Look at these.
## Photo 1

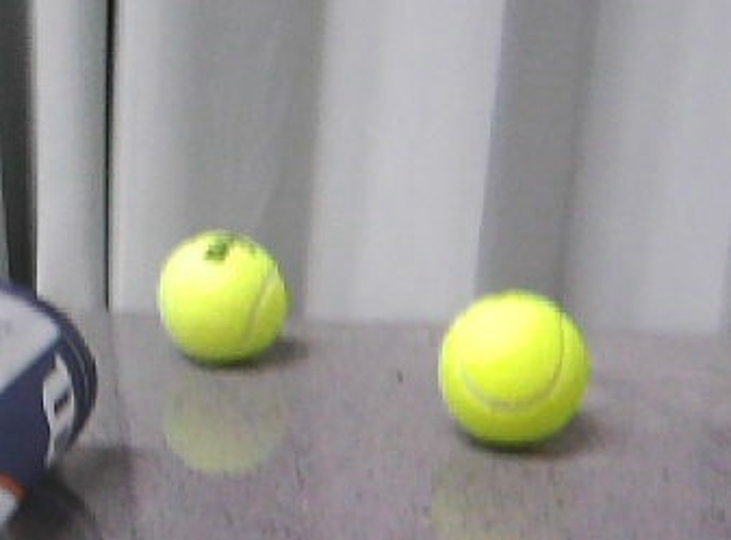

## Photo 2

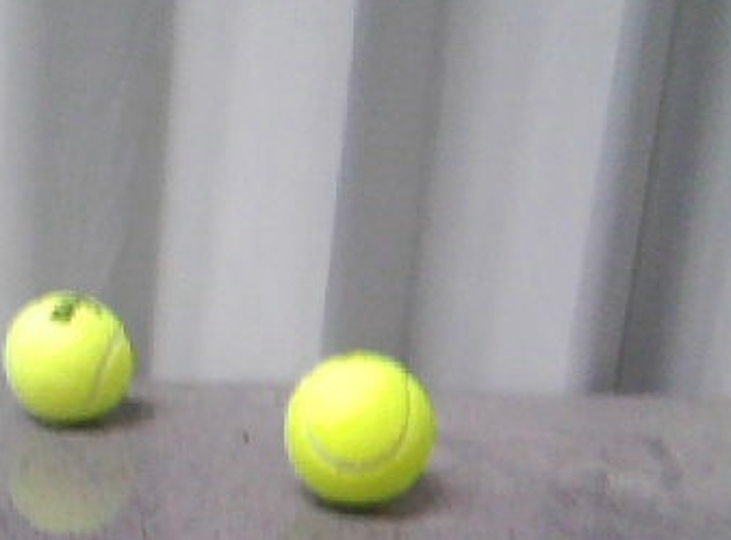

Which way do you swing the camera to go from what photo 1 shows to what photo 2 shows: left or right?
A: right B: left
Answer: A
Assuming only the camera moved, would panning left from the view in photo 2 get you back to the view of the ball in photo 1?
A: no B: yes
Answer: B
